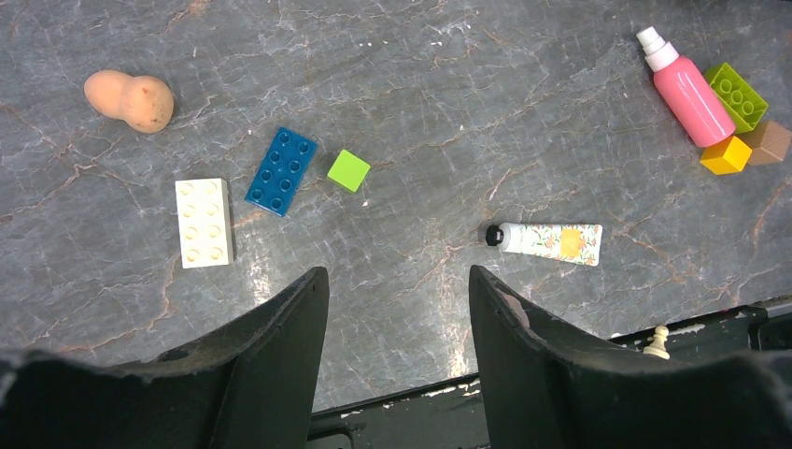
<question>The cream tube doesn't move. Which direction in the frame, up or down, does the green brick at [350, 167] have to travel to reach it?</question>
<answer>Down.</answer>
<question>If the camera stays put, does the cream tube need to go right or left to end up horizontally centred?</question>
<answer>Left.</answer>
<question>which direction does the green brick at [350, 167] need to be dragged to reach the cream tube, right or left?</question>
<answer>Right.</answer>
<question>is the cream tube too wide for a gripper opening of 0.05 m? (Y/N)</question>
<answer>N.</answer>
